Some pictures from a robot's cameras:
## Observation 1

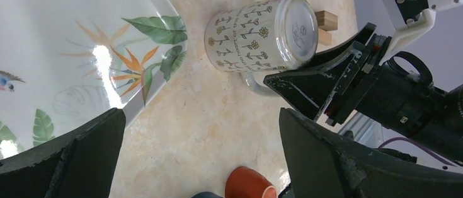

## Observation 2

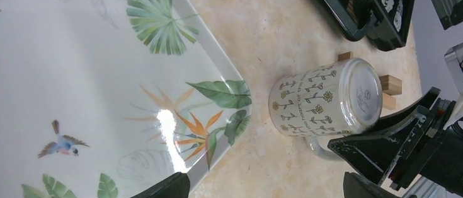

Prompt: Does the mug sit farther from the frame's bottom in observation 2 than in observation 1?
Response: no

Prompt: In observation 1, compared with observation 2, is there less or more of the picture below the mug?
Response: more

